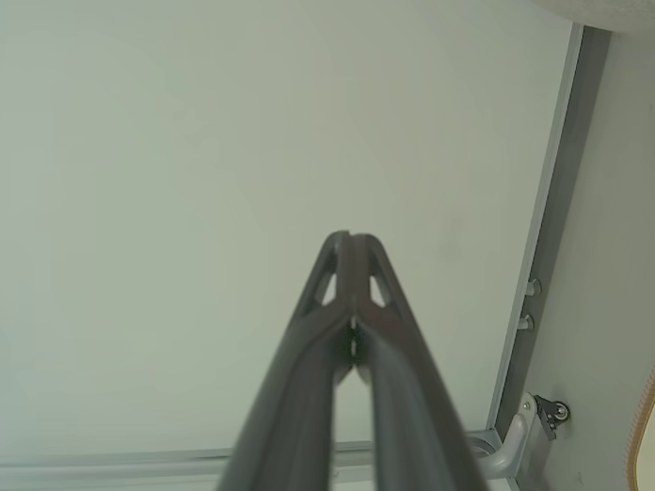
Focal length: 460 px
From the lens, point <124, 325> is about 0.886 m away.
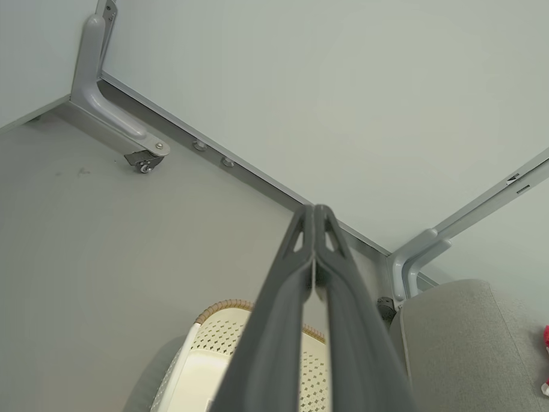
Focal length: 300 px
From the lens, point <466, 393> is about 0.471 m away.
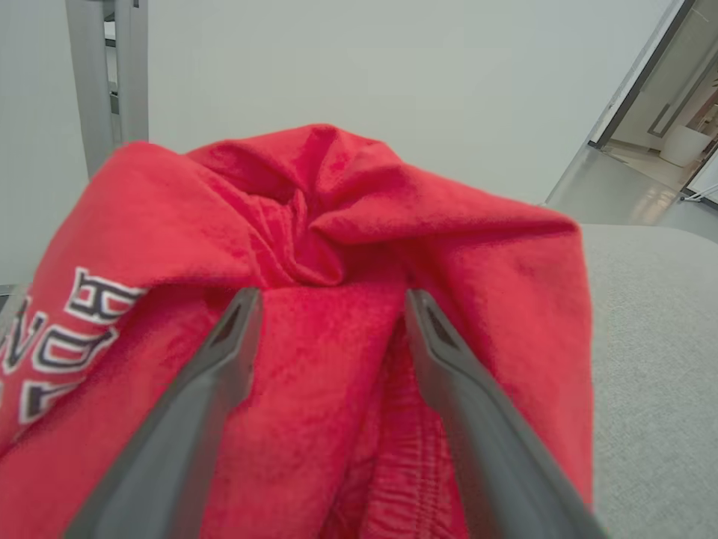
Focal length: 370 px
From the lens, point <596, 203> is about 2.355 m away.
